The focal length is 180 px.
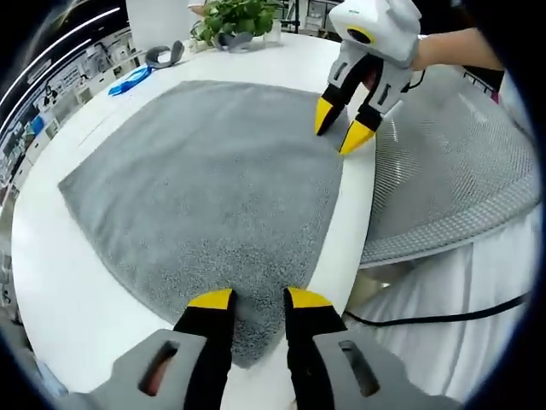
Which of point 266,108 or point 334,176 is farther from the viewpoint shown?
point 266,108

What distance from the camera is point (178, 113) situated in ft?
0.783

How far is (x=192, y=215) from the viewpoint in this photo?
0.492ft

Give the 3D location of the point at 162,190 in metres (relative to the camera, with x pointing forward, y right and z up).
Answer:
(0.163, -0.106, 0.018)

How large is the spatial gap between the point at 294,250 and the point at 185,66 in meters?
0.649

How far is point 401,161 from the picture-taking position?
165mm

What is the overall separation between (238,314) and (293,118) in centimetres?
23.6

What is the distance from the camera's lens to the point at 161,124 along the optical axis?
8.87 inches

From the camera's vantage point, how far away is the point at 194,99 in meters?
0.262

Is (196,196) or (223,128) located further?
(223,128)

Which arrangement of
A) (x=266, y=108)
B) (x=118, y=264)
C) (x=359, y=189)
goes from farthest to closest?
(x=266, y=108) > (x=359, y=189) > (x=118, y=264)

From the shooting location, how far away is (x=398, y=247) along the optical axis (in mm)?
113

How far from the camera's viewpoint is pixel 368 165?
0.618 ft

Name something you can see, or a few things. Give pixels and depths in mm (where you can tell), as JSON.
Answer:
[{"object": "potted plant", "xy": [235, 21]}, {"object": "grey mesh chair", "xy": [452, 171]}, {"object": "white table", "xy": [60, 290]}, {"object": "grey towel", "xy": [205, 179], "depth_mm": 170}, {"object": "black cable", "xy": [435, 318]}]

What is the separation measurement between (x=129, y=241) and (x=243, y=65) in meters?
0.480

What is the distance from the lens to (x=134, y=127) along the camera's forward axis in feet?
0.755

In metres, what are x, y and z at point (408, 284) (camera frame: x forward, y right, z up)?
(0.138, 0.156, -0.084)

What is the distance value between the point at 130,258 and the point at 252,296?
11.6 centimetres
